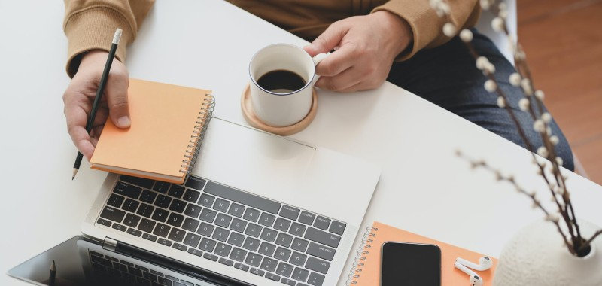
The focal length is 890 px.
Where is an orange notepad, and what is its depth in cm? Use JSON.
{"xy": [156, 132], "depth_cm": 104.0}
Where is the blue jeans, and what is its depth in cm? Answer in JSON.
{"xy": [468, 90], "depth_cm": 121.8}
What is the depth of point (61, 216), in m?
1.039
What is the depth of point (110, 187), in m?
1.046
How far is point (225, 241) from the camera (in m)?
1.009
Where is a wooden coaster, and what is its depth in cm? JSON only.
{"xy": [272, 129], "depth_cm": 107.0}
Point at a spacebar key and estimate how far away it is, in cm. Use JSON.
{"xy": [242, 197], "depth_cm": 103.2}
